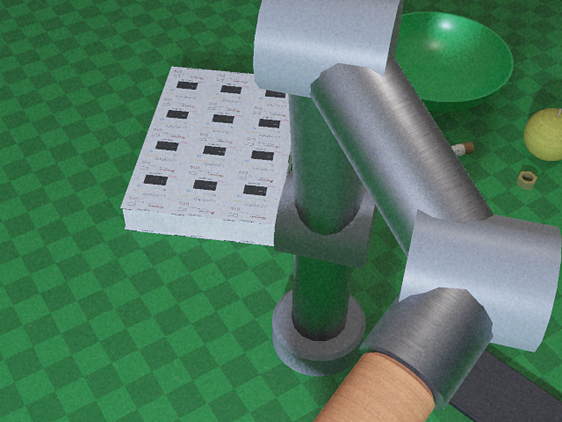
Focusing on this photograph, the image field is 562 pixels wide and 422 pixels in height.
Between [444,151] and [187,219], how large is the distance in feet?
1.52

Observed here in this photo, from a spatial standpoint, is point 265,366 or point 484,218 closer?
point 484,218

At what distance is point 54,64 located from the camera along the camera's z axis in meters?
1.06

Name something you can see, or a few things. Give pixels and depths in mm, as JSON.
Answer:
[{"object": "bowl", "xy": [451, 60], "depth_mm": 1068}]

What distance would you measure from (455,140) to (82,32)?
1.764 feet

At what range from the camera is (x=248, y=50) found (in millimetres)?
1089

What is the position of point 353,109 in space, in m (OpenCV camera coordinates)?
(0.039, -0.055, 0.427)

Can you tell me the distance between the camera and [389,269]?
0.83m

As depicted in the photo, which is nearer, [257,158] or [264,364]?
[264,364]

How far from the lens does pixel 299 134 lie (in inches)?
20.23

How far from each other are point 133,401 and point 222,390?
0.08m

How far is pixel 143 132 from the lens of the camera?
38.33 inches

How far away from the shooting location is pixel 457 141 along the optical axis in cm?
97.0

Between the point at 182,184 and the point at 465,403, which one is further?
the point at 182,184

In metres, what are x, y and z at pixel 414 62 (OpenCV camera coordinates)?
(0.181, -0.200, 1.067)

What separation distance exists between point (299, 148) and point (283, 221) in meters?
0.11

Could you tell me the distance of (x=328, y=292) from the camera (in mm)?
677

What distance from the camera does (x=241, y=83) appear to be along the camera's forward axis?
0.98 metres
